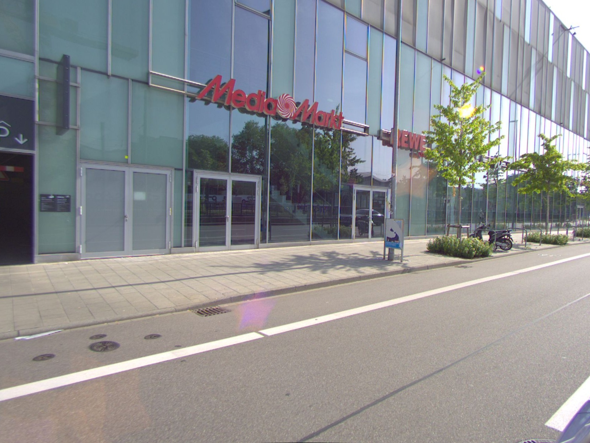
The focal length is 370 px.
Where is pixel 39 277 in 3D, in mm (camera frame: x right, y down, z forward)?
(-5123, 1078, 7521)

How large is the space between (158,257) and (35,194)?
313cm

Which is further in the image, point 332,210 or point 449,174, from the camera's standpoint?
point 332,210

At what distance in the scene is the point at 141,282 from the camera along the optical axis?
7.37 metres

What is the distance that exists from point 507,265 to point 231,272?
8446 mm

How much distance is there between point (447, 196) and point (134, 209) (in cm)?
1625

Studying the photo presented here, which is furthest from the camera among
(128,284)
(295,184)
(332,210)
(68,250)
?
(295,184)

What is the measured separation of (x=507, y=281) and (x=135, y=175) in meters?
9.79

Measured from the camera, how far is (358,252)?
1219cm

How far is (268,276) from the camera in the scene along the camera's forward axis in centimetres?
818

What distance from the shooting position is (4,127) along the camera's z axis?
27.3 feet

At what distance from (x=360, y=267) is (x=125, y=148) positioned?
22.8ft

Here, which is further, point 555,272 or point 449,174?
point 449,174

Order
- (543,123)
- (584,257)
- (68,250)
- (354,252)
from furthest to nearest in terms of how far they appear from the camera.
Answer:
(543,123) > (584,257) > (354,252) > (68,250)

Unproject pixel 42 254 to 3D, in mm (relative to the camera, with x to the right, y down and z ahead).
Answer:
(-5946, 745, 8851)

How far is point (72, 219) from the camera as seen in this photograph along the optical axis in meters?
9.24

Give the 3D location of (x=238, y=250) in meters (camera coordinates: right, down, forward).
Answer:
(-1.81, 0.88, 11.86)

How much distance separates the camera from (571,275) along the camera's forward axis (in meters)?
9.24

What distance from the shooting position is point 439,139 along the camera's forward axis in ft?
45.2

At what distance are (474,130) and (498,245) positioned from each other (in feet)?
18.5

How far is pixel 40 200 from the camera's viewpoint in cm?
879

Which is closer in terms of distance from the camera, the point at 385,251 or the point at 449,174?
the point at 385,251

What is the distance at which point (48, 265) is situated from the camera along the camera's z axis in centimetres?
863
